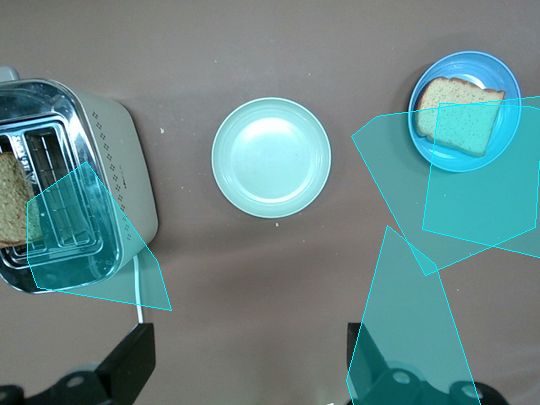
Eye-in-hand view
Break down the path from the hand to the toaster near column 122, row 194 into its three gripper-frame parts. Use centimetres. left 18.7, up 5.4, forward 26.9
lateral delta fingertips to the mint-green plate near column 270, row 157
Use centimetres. right 0.6
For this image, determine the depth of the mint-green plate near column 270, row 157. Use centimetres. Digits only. 56.3
